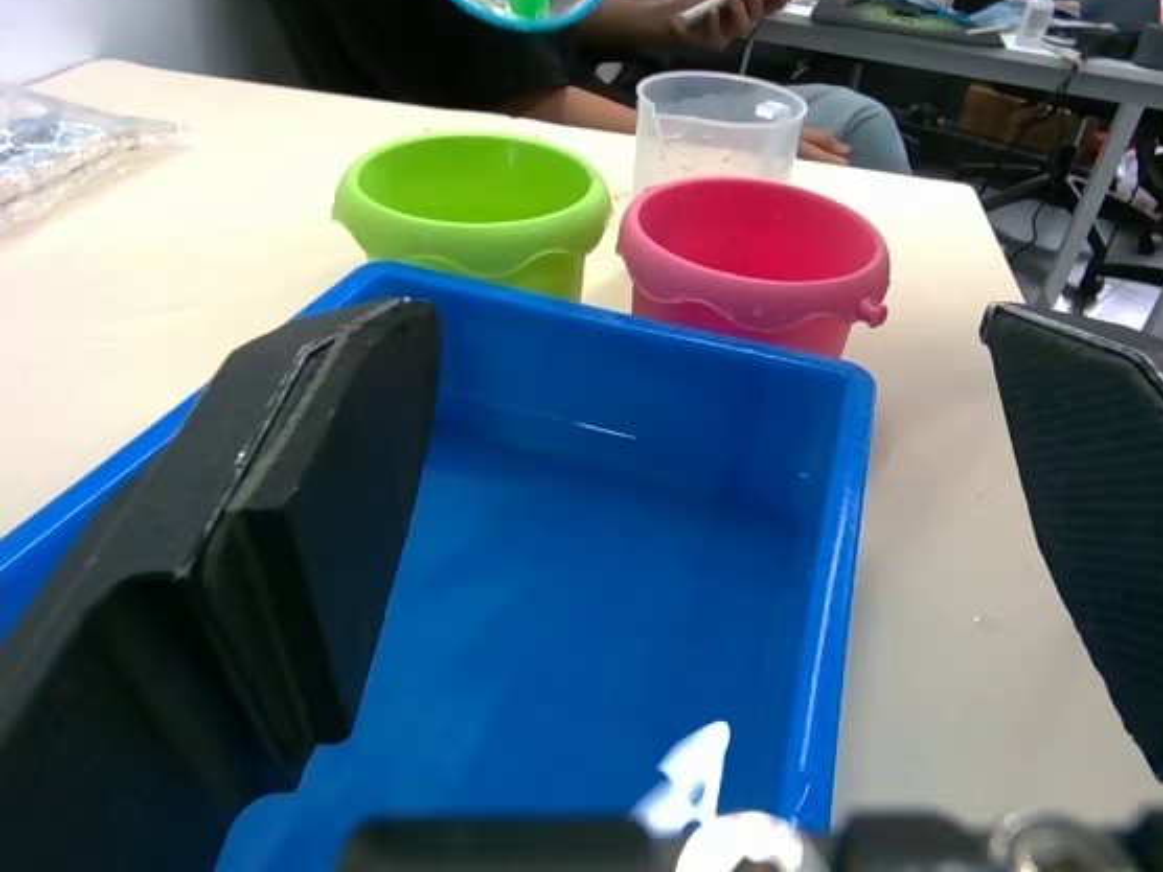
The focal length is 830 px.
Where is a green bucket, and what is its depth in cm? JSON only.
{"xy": [523, 233], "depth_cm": 32.8}
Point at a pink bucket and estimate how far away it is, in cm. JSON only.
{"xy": [760, 260], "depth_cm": 40.8}
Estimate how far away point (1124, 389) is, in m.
0.07
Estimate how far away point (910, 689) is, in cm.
26.4
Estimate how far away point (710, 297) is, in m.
0.31
